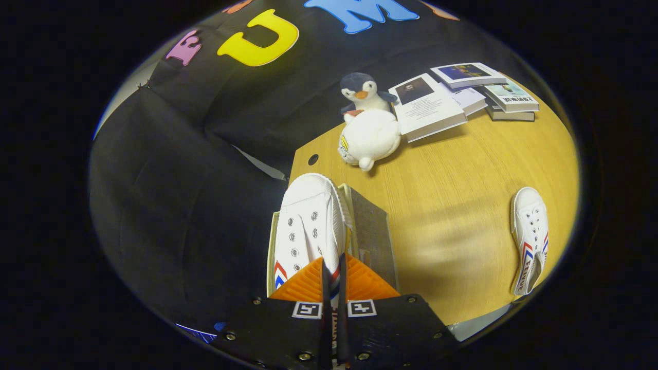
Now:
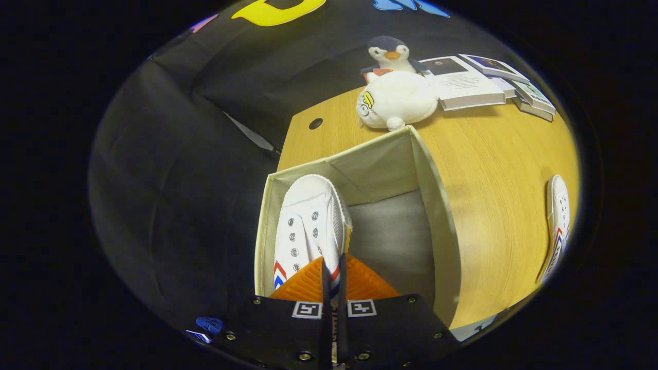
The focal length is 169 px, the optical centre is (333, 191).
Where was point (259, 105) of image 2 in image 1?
[266, 141]
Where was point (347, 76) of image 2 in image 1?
[336, 111]
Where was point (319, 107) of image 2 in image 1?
[315, 143]
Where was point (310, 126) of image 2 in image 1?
[309, 162]
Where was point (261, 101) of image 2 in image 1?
[267, 138]
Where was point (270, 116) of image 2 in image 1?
[277, 150]
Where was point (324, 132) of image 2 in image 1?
[319, 168]
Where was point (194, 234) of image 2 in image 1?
[219, 253]
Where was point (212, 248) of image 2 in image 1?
[235, 264]
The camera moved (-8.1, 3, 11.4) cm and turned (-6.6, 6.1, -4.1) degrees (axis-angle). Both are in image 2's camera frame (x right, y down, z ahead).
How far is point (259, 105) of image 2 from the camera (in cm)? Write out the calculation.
Same point in image 1: (266, 141)
Lens distortion: too large to triangulate
Depth by eye ≈ 65.8 cm
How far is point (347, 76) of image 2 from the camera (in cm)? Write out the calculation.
Same point in image 1: (336, 111)
Lens distortion: too large to triangulate
Depth by eye ≈ 51.8 cm
